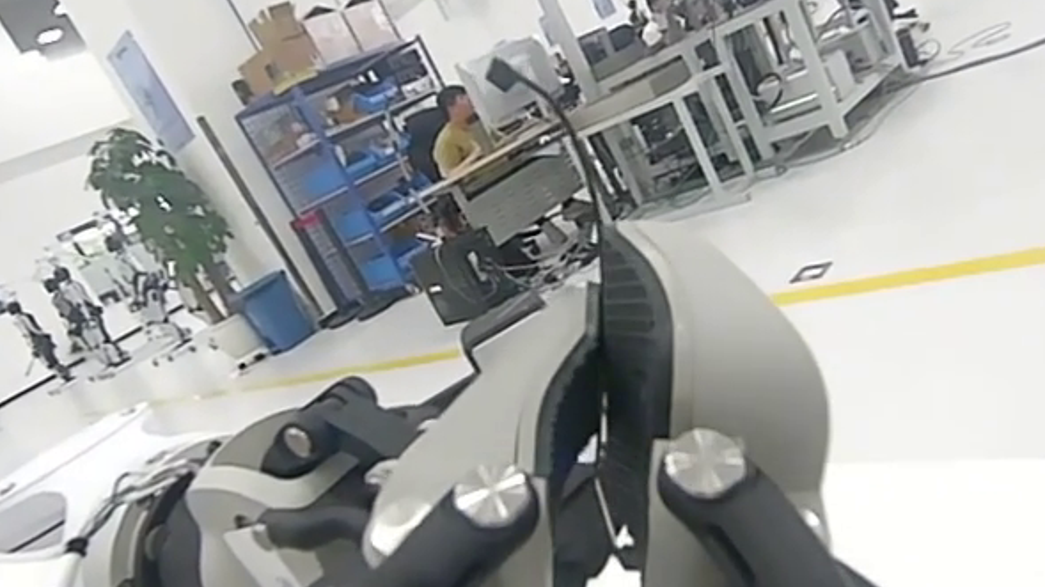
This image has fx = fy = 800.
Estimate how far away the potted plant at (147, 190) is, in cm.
506.3
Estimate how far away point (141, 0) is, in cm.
454.5
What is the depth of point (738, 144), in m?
3.87
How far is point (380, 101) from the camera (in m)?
4.82
